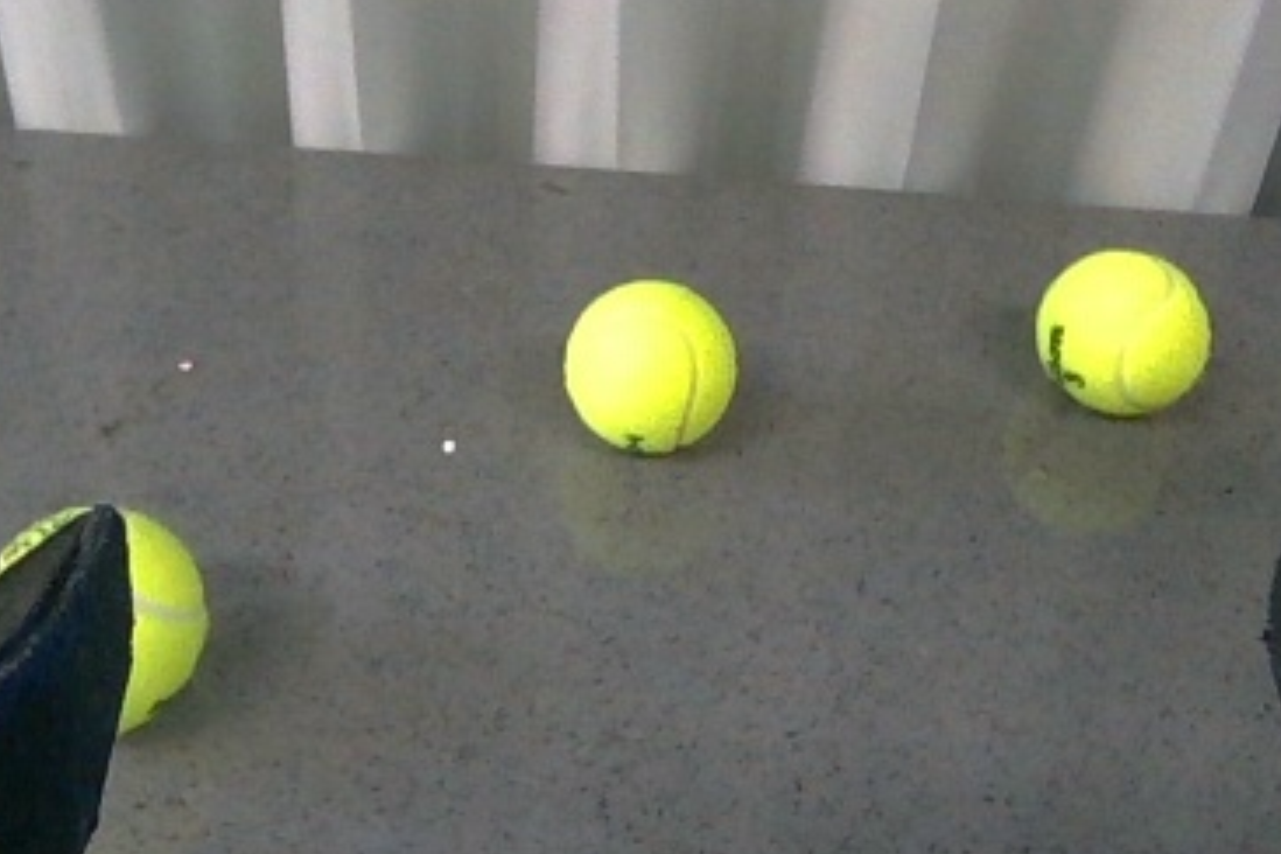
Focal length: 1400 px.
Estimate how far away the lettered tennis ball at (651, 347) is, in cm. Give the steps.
Actual size ≈ 6.6 cm
Edge pixels: (651, 281), (651, 453)
Size in pixels = 453 − 281 = 172 px
Depth = focal length × actual size / size in pixels = 1400 × 6.6 / 172 = 53.7 cm
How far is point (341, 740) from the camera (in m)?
0.431
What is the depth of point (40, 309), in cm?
62.9
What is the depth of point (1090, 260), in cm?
60.1
